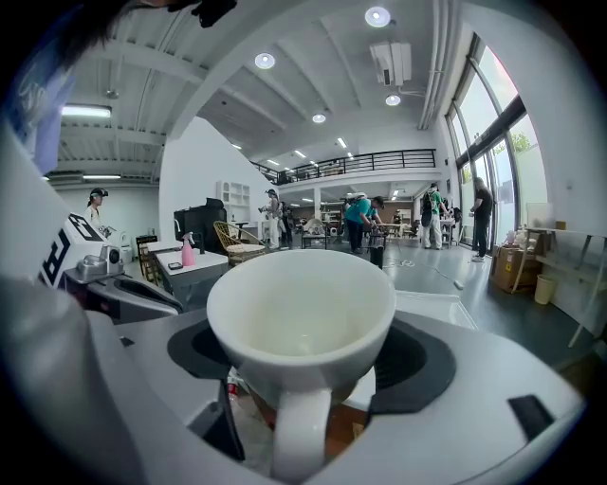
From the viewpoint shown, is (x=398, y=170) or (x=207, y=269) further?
(x=398, y=170)

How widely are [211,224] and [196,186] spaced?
1651 mm

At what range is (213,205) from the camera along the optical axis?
6.701 feet

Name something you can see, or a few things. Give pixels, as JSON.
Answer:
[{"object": "white ceramic handled cup", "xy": [302, 317]}]

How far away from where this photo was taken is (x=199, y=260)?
2.895 ft

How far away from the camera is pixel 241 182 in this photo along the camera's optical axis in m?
4.119

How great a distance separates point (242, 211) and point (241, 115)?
501.9 cm

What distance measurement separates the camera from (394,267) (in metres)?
1.994

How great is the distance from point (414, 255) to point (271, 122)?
8007mm

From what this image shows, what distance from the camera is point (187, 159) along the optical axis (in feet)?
7.990

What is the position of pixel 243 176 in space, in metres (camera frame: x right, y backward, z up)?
(-1.965, -4.152, 1.967)

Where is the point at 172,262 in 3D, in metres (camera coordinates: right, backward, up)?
(-0.900, -0.759, -0.166)

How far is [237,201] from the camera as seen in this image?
13.035 ft

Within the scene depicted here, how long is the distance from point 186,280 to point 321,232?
2.478 meters

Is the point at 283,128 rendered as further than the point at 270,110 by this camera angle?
Yes

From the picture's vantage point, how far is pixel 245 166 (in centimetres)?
419.2

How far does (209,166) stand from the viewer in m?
3.069

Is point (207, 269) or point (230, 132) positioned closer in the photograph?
point (207, 269)
